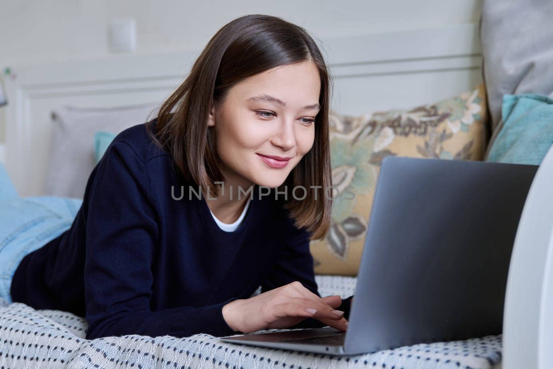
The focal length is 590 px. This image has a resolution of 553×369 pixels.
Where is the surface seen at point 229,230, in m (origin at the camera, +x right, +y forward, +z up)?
(-0.08, 1.00, -0.08)

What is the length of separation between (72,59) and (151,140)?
1.41 meters

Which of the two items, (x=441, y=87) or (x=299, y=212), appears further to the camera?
(x=441, y=87)

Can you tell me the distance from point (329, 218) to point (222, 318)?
36 cm

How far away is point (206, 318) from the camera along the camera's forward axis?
77 cm

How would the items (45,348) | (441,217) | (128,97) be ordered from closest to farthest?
1. (441,217)
2. (45,348)
3. (128,97)

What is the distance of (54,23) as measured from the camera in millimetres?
2190

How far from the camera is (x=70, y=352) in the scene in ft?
2.48

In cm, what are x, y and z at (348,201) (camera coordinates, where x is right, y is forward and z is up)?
(16, 134, -4)

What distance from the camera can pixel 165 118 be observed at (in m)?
0.96

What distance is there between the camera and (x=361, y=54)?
1660mm

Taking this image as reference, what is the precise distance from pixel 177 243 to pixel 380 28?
1.01 meters

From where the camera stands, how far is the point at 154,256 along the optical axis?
0.92 metres

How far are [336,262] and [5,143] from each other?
5.03ft

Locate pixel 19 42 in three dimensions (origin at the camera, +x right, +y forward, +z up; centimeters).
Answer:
(-99, 227, 55)

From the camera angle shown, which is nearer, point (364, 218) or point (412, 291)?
point (412, 291)

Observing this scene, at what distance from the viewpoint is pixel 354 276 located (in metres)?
1.36

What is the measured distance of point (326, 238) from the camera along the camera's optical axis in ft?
4.42

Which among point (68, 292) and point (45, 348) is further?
point (68, 292)

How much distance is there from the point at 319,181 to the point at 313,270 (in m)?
0.20

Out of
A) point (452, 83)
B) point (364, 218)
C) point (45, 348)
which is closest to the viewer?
point (45, 348)

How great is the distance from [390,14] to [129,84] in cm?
90

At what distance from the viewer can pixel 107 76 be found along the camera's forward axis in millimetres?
2039
